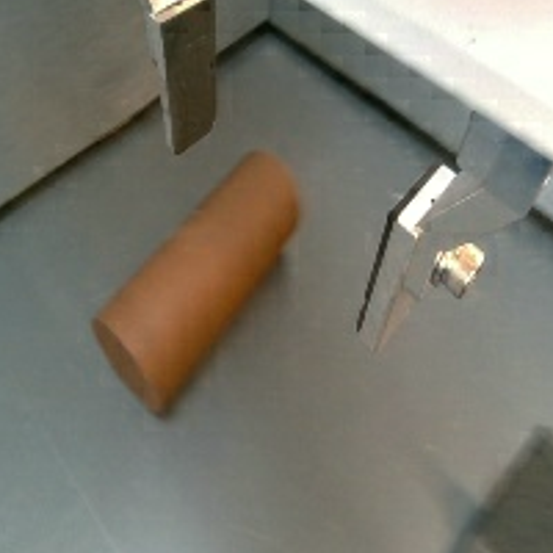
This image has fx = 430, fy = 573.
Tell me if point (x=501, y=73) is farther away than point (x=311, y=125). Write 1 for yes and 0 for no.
0
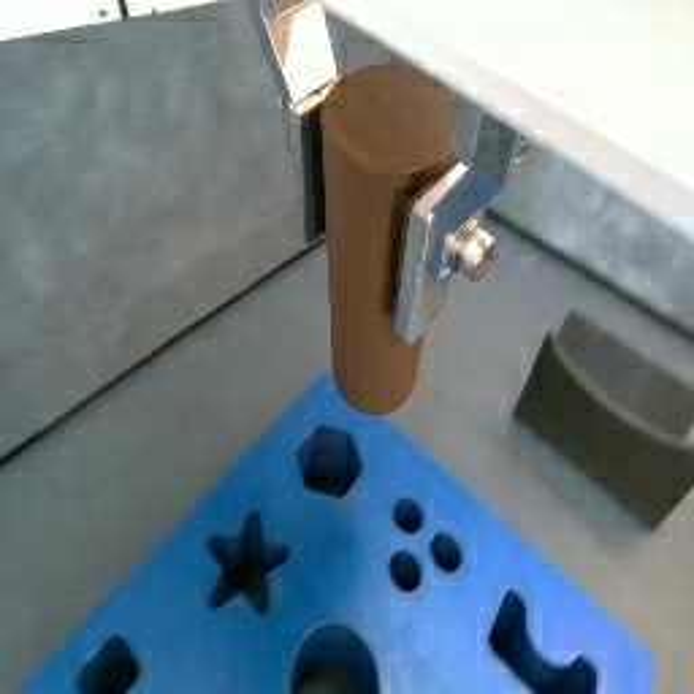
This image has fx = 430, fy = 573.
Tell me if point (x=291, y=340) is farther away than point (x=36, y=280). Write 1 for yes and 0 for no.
1
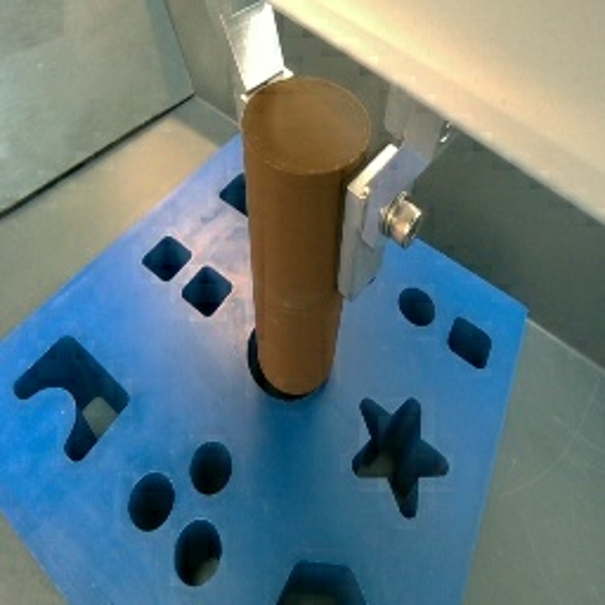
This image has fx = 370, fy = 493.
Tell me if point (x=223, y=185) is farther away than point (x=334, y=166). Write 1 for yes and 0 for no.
1
